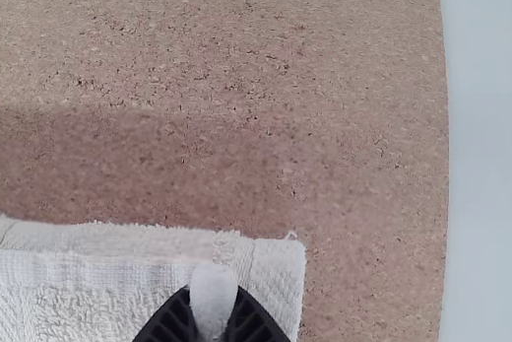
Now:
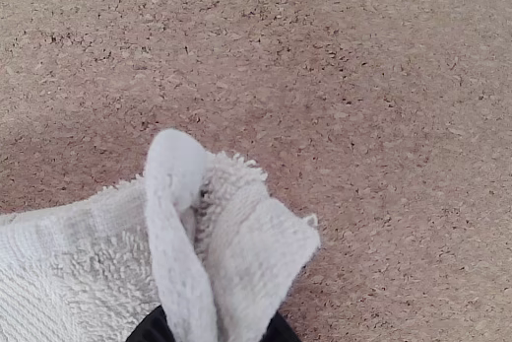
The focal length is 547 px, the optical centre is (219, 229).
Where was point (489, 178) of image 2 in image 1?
[398, 229]
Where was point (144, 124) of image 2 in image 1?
[138, 158]
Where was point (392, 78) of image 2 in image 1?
[329, 147]
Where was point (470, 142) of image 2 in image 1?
[384, 200]
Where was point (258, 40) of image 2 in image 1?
[232, 108]
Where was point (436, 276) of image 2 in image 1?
[351, 299]
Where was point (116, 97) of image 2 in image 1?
[119, 134]
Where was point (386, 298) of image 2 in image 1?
[311, 312]
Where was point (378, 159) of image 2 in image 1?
[312, 206]
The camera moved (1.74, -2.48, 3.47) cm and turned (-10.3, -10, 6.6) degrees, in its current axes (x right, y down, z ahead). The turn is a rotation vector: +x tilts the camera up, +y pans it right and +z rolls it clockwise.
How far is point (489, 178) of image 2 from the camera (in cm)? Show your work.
Match in image 1: (398, 229)
Lens distortion: too large to triangulate
Depth by eye ≈ 11.9 cm
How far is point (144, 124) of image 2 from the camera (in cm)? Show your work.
Match in image 1: (138, 158)
Lens distortion: small
Without the rotation = (138, 158) rotated by (10.3, 10, -6.6) degrees = (219, 61)
Parallax in x = 219 − 144 = 75 px
Pixels from centre = 219 − 219 = 0 px
Depth = (focal length × move right − pixels from centre × move ahead) / parallax = (547 × 1.74 − 0 × 3.47) / 75 = (951.78 − 0) / 75 = 951.78 / 75 = 12.7 cm
